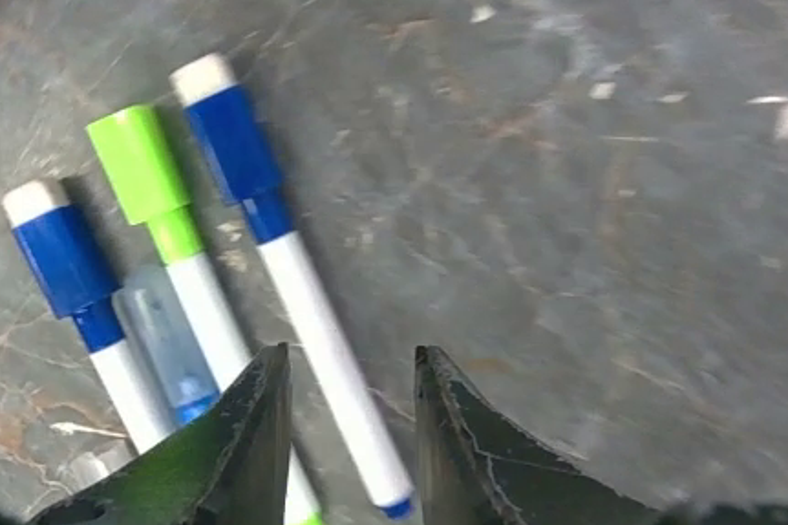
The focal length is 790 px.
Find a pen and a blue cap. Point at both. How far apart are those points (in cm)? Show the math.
Pen: pixel (218, 105), depth ~ 16.9 cm
Blue cap: pixel (50, 229), depth ~ 17.5 cm
Offset in the image plane ~ 4.7 cm
Depth offset = 17.5 - 16.9 = 0.6 cm
Distance = sqrt(offset in the image plane**2 + depth offset**2) = sqrt(4.7**2 + 0.6**2) = 4.7 cm
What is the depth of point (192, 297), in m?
0.18
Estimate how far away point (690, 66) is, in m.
0.17
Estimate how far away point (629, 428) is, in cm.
18.6
